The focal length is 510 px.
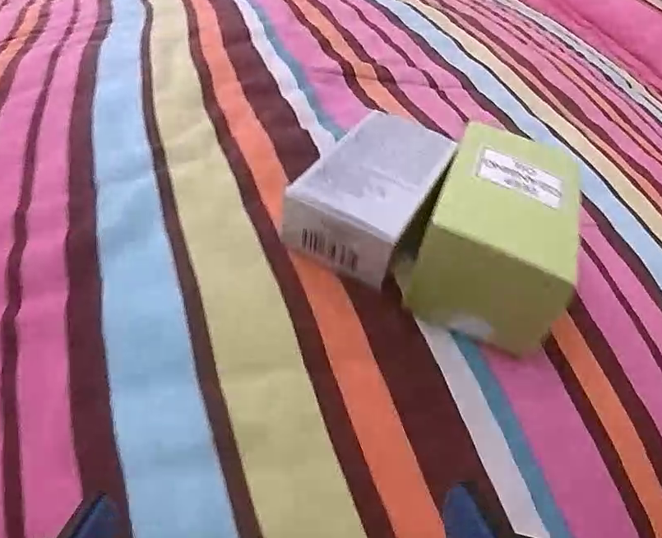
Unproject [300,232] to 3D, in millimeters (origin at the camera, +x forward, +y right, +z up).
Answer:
(206, -12, 15)

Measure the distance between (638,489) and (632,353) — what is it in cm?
6.9

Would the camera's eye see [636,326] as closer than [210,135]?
Yes

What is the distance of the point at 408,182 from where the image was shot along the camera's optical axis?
206 mm

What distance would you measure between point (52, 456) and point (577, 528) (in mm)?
181

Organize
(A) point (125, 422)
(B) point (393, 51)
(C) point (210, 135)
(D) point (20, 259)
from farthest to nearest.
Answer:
1. (B) point (393, 51)
2. (C) point (210, 135)
3. (D) point (20, 259)
4. (A) point (125, 422)

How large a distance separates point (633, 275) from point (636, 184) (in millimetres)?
117

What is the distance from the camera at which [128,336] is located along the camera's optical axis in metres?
0.172

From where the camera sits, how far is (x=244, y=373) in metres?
0.169

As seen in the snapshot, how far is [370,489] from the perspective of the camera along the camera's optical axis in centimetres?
14.7

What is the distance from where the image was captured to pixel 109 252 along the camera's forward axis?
19.9 centimetres

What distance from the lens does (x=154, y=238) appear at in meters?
0.208

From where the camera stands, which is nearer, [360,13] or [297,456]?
[297,456]

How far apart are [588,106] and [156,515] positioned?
468 mm

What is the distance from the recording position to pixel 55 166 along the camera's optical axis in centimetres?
23.8

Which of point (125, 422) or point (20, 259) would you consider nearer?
point (125, 422)

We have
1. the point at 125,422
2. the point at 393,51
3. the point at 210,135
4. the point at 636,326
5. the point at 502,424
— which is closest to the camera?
the point at 125,422

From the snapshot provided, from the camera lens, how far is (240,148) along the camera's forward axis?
261 mm

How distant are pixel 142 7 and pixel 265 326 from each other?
1.331 feet

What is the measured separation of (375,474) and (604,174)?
27.9 cm

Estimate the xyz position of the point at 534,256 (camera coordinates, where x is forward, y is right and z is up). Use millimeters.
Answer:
(164, 70, 7)

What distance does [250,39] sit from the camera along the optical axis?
0.371 meters

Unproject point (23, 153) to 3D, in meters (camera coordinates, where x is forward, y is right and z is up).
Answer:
(0.245, -0.169, 0.074)
